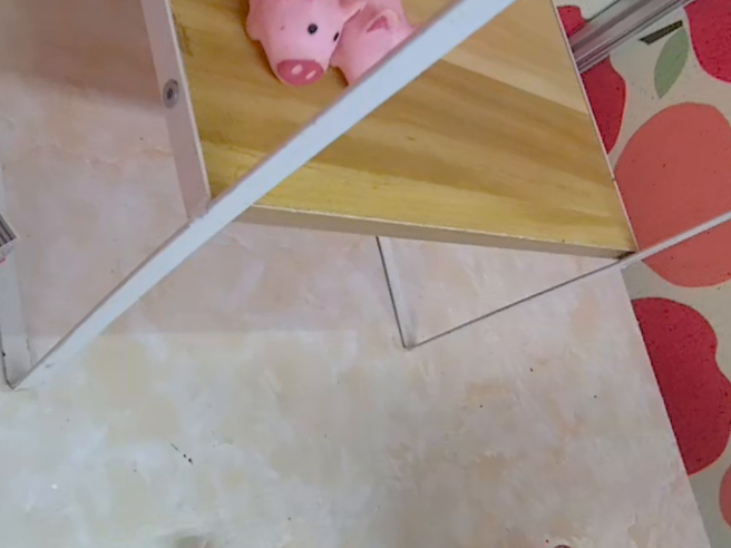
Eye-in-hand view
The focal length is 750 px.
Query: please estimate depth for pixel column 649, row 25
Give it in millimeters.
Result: Approx. 894 mm
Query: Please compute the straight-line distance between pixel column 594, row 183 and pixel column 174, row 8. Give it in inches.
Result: Approx. 10.5 in
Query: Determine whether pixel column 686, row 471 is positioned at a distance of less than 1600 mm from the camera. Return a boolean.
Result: True
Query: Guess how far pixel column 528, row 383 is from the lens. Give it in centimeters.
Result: Approx. 62.6 cm
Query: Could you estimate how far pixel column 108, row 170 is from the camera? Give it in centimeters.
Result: Approx. 39.1 cm
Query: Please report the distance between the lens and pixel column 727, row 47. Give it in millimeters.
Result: Approx. 848 mm
